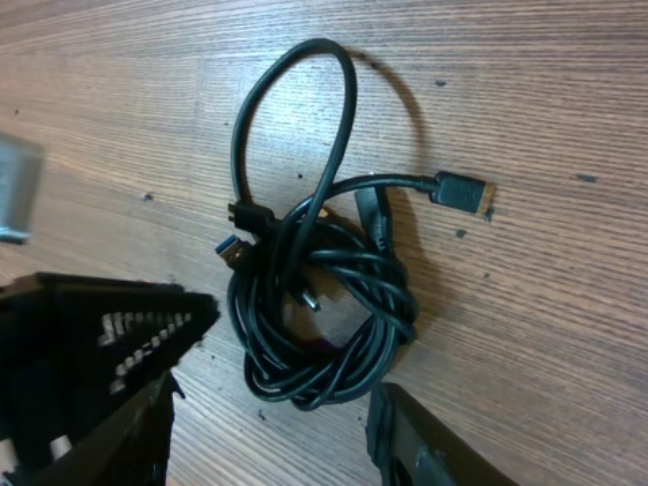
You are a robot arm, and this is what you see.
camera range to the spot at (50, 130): 14.7 inches
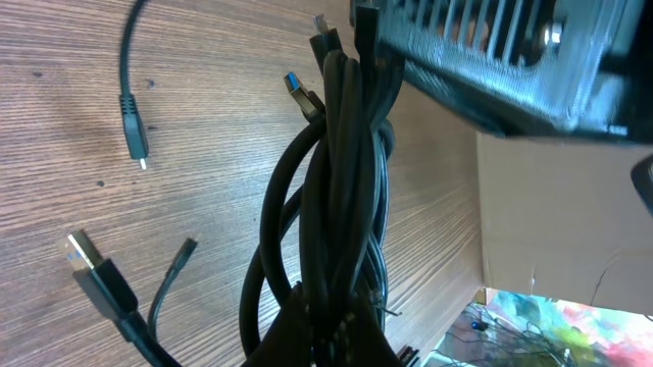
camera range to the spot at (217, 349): 12.0 inches
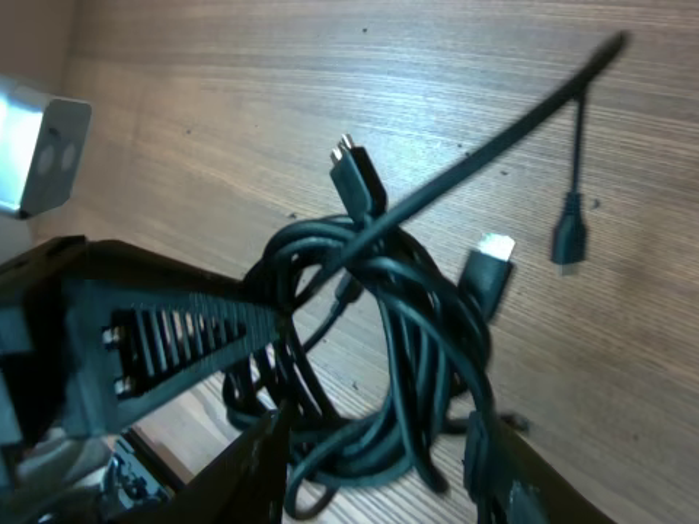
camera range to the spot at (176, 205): 23.6 inches
